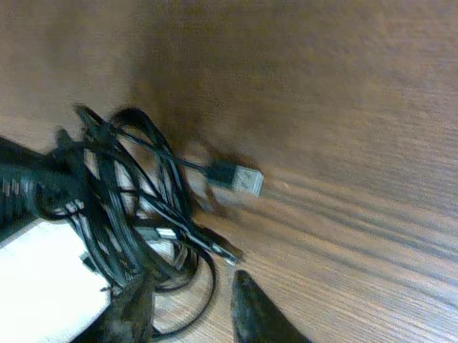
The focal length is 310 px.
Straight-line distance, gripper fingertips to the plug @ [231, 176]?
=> 9.0cm
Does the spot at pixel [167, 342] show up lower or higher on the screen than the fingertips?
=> lower
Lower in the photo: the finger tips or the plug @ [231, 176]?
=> the finger tips
